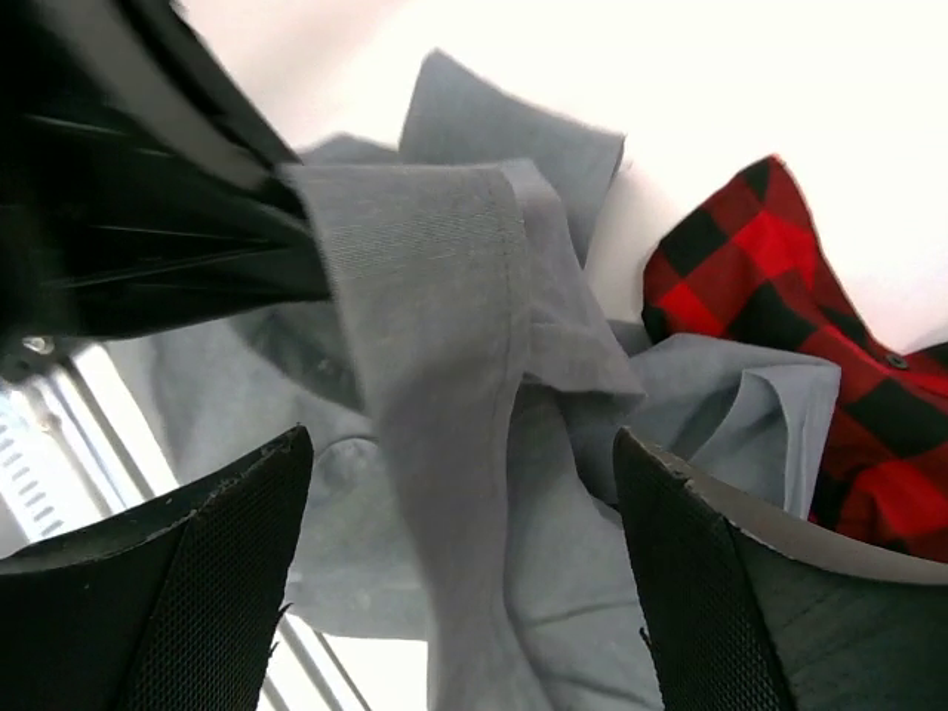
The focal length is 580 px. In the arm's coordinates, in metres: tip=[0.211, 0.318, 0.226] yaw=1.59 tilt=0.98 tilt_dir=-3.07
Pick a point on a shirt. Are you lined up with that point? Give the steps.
Shirt: pixel (443, 371)
Going straight down, the gripper lands at: (459, 438)
Gap right in the image ≈ -0.003 m
Gap up in the image ≈ 0.017 m
Image right, in the arm's axes = (cos(yaw), sin(yaw)) = (cos(1.59), sin(1.59)) = (-0.019, 1.000)
Image up, in the arm's axes = (-sin(yaw), cos(yaw)) = (-1.000, -0.019)
Move = gap right * image right + gap up * image up = -0.003 * (-0.019, 1.000) + 0.017 * (-1.000, -0.019) = (-0.017, -0.003) m
New position = tip + move = (0.211, 0.318) + (-0.017, -0.003) = (0.194, 0.315) m
Distance to move = sqrt((-0.017)^2 + (-0.003)^2) = 0.017 m
Lined up (within 0.02 m)? 0.017 < 0.02, so yes
